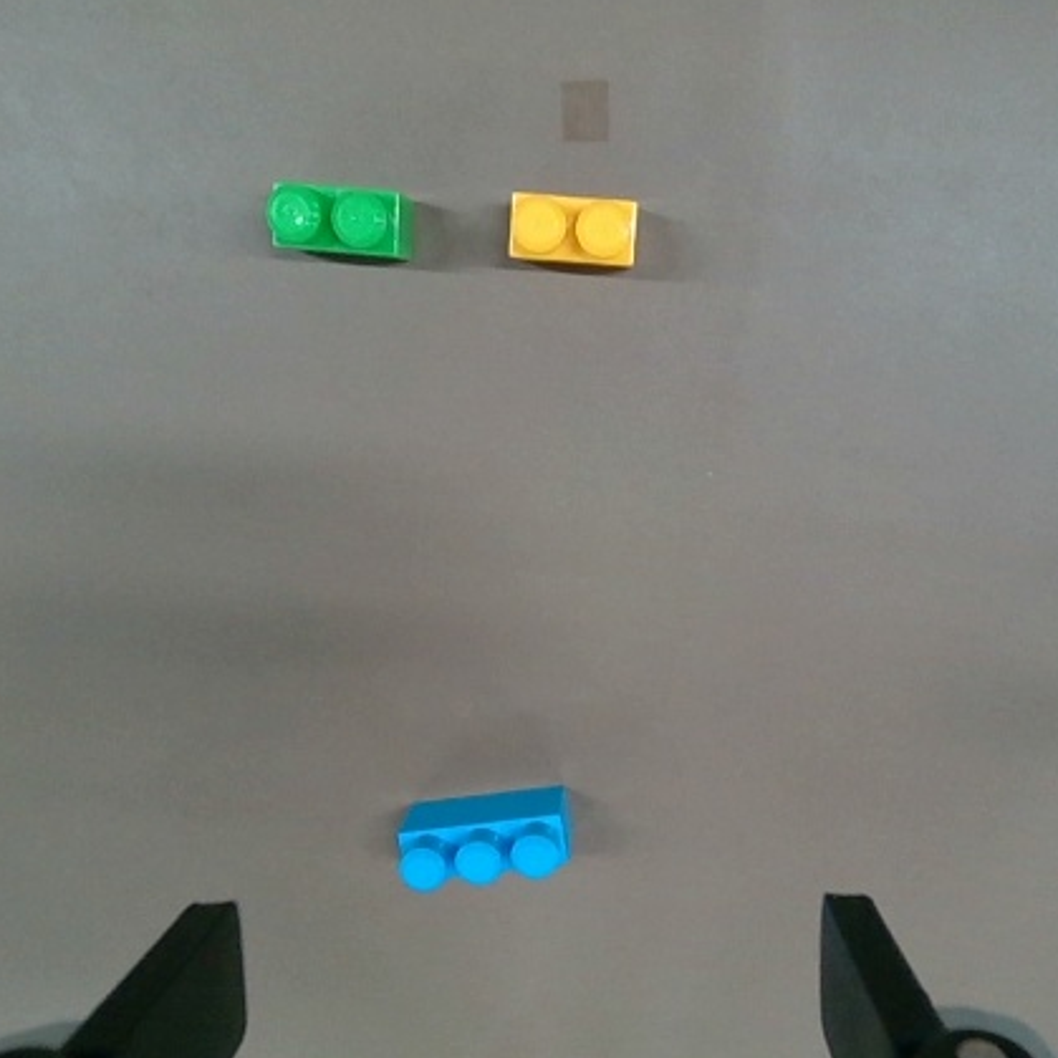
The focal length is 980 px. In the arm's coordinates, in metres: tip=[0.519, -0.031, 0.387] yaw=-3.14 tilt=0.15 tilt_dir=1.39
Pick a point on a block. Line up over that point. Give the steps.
Block: pixel (493, 837)
Spot straight below the gripper: (599, 490)
Offset right in the picture ≈ -0.061 m
Offset up in the picture ≈ -0.188 m
Picture right, in the arm's axes = (cos(yaw), sin(yaw)) = (cos(-3.14), sin(-3.14)) = (-1.000, -0.002)
Picture up, in the arm's axes = (-sin(yaw), cos(yaw)) = (0.002, -1.000)
Move = offset right · picture right + offset up · picture up = -0.061 · (-1.000, -0.002) + (-0.188) · (0.002, -1.000) = (0.061, 0.188) m
Goal = tip + move = (0.519, -0.031) + (0.061, 0.188) = (0.580, 0.157) m
Length of the move = √(0.061² + 0.188²) = 0.198 m
Already lined up (within 0.02 m)? 0.198 ≥ 0.02, so no
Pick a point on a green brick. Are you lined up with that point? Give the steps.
Green brick: pixel (314, 218)
Spot straight below the gripper: (599, 490)
Offset right in the picture ≈ -0.133 m
Offset up in the picture ≈ 0.144 m
Picture right, in the arm's axes = (cos(yaw), sin(yaw)) = (cos(-3.14), sin(-3.14)) = (-1.000, -0.002)
Picture up, in the arm's axes = (-sin(yaw), cos(yaw)) = (0.002, -1.000)
Move = offset right · picture right + offset up · picture up = -0.133 · (-1.000, -0.002) + 0.144 · (0.002, -1.000) = (0.133, -0.144) m
Goal = tip + move = (0.519, -0.031) + (0.133, -0.144) = (0.652, -0.175) m
Length of the move = √(0.133² + (-0.144)²) = 0.196 m
Lined up (within 0.02 m)? 0.196 ≥ 0.02, so no
